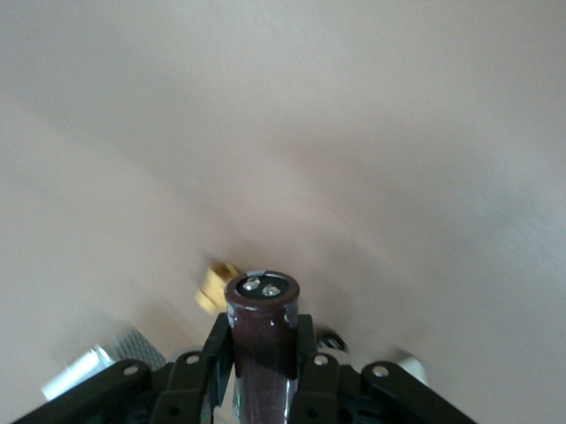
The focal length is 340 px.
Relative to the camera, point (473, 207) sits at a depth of twenty-four centimetres.
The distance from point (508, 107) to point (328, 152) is twelve centimetres.
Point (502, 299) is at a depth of twenty-six centimetres.
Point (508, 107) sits twenty-two centimetres from the camera.
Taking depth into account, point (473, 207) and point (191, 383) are twenty-two centimetres apart.
